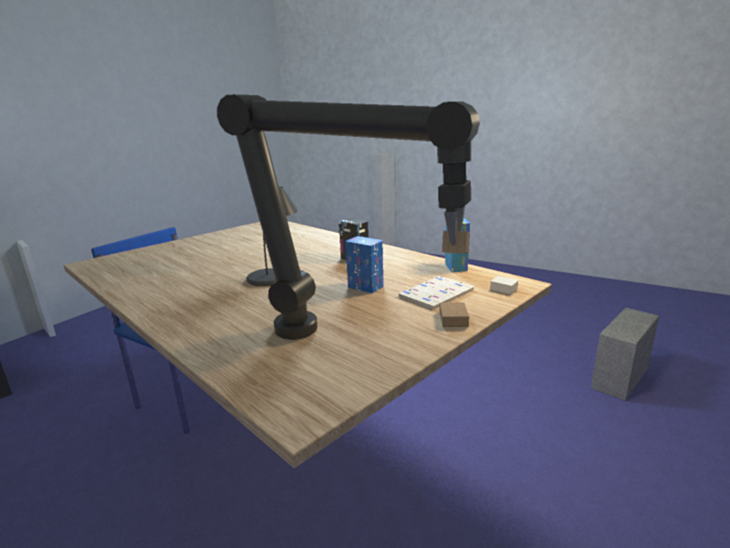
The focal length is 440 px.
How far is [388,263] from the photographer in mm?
1673

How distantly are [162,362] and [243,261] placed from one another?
1.302 m

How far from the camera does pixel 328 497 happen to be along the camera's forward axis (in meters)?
1.681

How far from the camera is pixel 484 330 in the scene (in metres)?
1.154

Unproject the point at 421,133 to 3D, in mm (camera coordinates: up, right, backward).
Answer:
(275, 110, -864)

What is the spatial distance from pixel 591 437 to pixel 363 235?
1347 millimetres

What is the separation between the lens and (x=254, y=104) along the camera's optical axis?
980 mm

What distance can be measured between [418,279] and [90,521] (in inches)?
58.54

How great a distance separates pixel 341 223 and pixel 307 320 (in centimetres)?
61.8

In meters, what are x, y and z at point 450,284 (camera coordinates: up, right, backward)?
(-0.034, 0.274, -1.417)

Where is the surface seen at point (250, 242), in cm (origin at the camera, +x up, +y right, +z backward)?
(14.4, -52.4, -201.8)

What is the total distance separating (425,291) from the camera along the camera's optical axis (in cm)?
136.7

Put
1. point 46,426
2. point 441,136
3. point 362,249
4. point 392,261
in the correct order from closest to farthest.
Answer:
point 441,136 < point 362,249 < point 392,261 < point 46,426

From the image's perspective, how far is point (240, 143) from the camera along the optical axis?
1.017 meters

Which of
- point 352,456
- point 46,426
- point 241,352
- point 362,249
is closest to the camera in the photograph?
point 241,352

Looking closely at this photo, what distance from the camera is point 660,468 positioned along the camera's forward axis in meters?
1.755

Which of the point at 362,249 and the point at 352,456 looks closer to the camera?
the point at 362,249

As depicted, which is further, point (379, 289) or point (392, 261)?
point (392, 261)

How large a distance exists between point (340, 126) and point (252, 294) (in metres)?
0.707

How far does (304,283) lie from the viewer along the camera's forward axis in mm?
1125

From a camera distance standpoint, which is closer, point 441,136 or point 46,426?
point 441,136

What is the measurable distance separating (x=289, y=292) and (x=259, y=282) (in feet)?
1.416

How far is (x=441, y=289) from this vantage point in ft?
4.540
